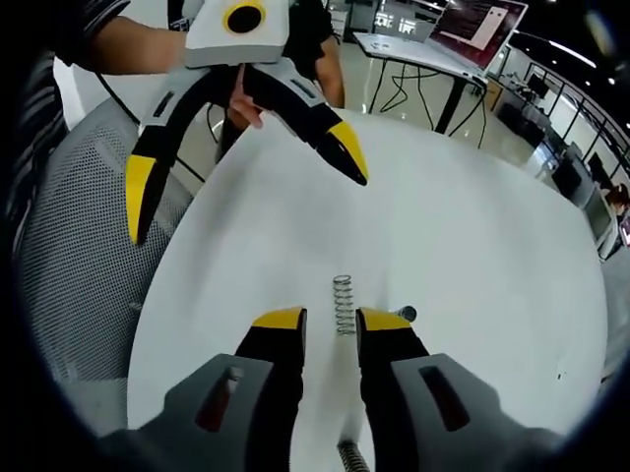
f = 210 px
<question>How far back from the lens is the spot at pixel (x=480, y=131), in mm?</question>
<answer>2069 mm</answer>
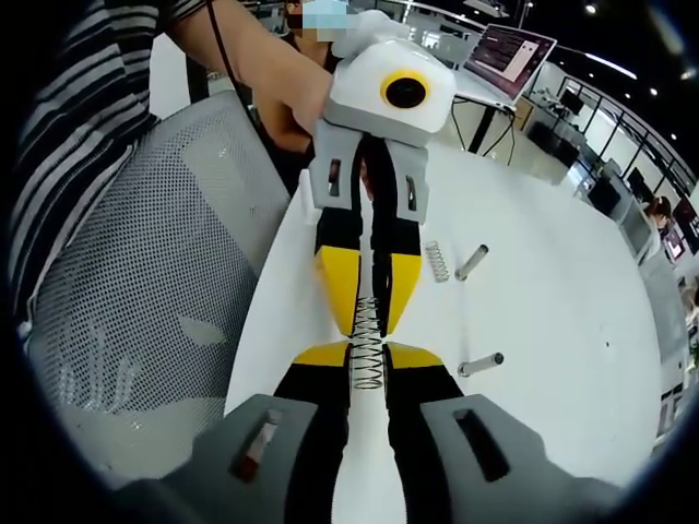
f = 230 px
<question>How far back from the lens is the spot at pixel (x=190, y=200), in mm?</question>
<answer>166 mm</answer>
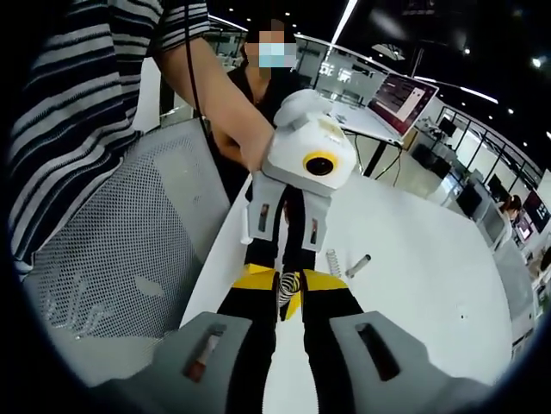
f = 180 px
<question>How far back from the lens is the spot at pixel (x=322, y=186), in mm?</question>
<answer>159 mm</answer>
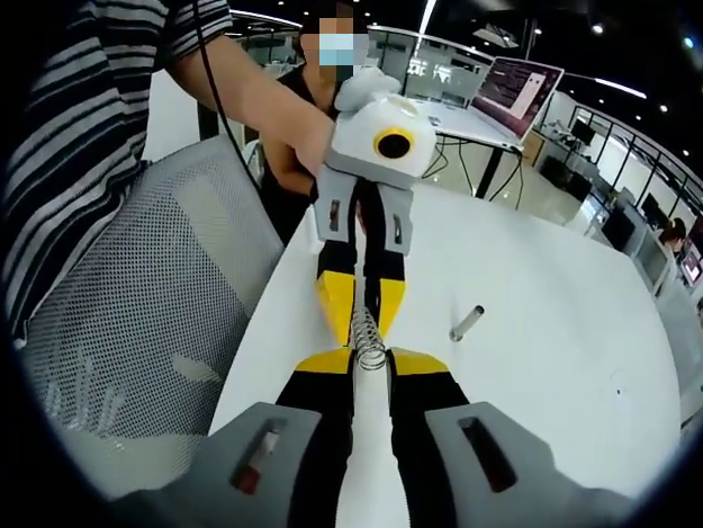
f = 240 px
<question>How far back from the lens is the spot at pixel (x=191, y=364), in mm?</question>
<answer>179 mm</answer>
